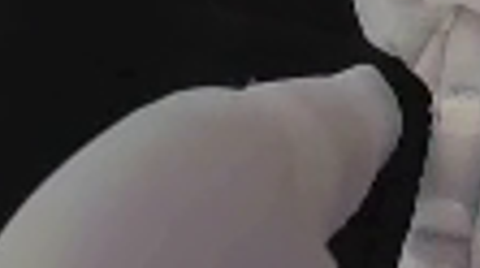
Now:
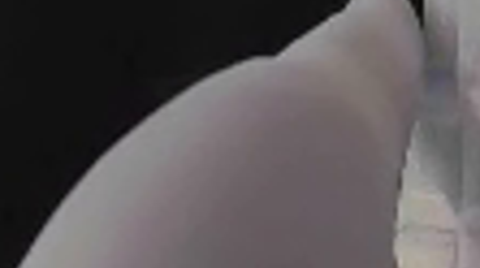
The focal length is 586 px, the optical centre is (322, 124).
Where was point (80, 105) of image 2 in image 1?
[128, 6]
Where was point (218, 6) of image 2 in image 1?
out of view
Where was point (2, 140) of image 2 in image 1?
[44, 17]
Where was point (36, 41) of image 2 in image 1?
out of view
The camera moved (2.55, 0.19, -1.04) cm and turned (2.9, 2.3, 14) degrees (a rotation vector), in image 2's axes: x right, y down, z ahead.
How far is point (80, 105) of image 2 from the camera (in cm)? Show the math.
In image 1: (128, 6)
Lens distortion: too large to triangulate
Depth ≈ 93.0 cm
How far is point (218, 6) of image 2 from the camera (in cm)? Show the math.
In image 1: out of view, so can't triangulate
Depth ≈ 96.7 cm
